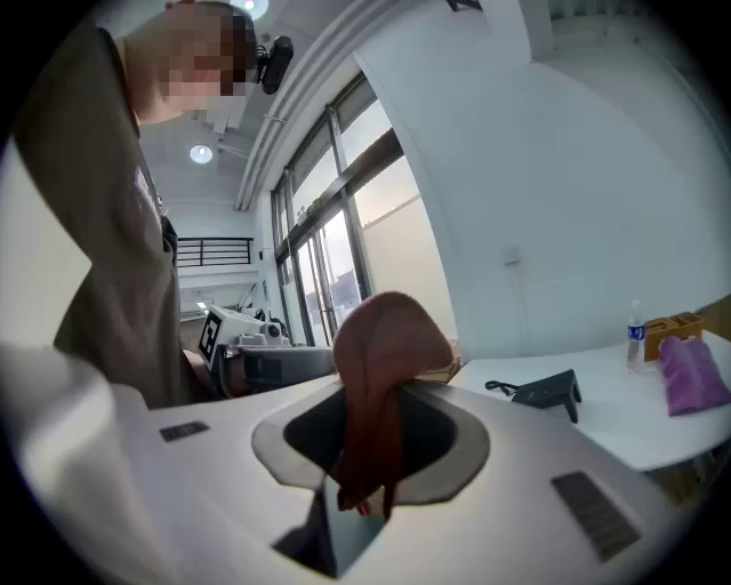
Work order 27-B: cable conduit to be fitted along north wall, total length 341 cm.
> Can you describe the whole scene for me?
This is a fisheye view of a bright, white-walled room with tall windows. A person in a dark top, with a device strapped to their head, stands on the left, and a reddish-brown piece of fabric is held up in the middle by the gripper. On the right, a white table holds several items, including a purple one and a black one.
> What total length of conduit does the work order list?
341 cm
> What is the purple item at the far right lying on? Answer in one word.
Table
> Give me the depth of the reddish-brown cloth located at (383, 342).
Depth: 0.09 metres.
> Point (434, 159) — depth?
0.89 metres.
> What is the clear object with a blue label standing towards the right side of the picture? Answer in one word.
Bottle
